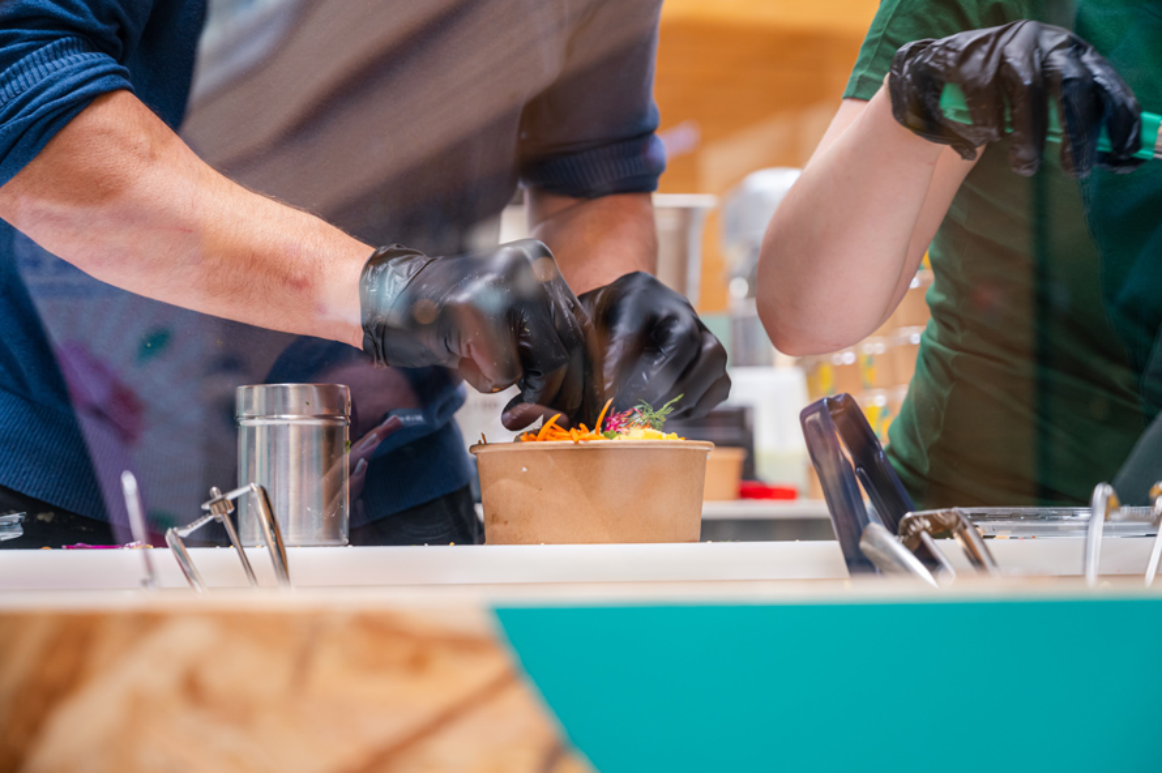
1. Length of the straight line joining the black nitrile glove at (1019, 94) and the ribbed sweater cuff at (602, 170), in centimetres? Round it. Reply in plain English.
As the crow flies, the black nitrile glove at (1019, 94) to the ribbed sweater cuff at (602, 170) is 36 cm.
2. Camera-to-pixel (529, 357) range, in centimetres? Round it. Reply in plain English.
Along the camera's viewing axis, pixel (529, 357) is 74 cm out.
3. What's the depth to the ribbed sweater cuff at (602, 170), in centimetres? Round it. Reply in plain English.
The ribbed sweater cuff at (602, 170) lies at roughly 100 cm from the camera.
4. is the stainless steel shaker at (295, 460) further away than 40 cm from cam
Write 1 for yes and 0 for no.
1
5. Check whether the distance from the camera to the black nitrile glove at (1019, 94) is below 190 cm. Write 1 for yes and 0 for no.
1
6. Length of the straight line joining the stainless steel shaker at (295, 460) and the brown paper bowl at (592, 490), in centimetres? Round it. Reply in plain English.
As the crow flies, the stainless steel shaker at (295, 460) to the brown paper bowl at (592, 490) is 19 cm.
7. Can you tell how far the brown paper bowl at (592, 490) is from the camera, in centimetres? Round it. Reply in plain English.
The brown paper bowl at (592, 490) sits 68 cm from the camera.
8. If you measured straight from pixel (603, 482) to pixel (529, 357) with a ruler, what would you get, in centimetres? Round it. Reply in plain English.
A straight line from pixel (603, 482) to pixel (529, 357) would be 11 cm long.
